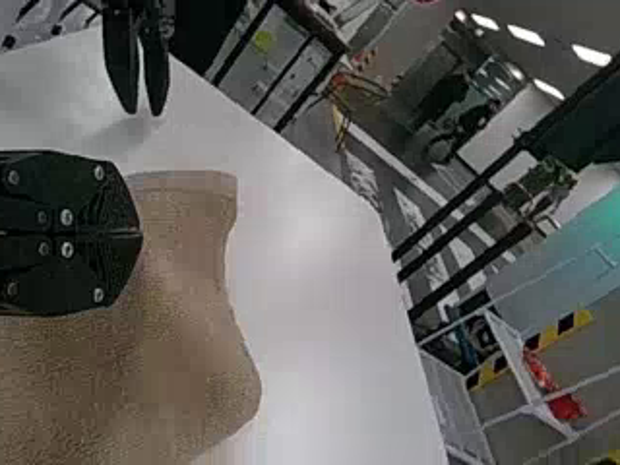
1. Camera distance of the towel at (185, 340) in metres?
0.28
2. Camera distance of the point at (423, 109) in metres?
7.22
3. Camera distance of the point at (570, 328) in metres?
2.16
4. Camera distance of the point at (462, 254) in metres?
4.51
